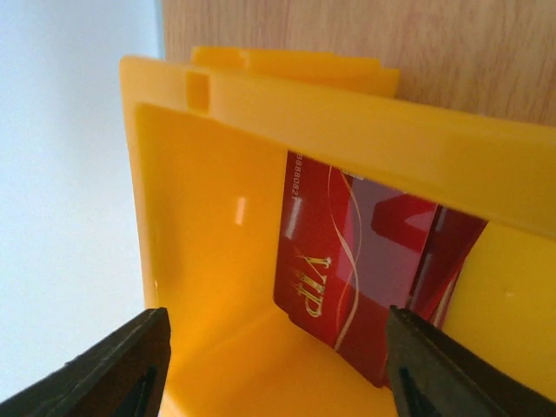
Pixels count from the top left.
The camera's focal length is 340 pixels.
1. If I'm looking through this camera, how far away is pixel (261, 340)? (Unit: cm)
14.6
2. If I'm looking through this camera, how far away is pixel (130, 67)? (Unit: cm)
7.9
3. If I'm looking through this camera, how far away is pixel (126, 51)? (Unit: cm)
22.2
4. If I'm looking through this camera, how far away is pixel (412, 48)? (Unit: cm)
10.7
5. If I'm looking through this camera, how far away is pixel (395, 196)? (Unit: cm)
9.7
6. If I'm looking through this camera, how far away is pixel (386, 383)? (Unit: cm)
12.3
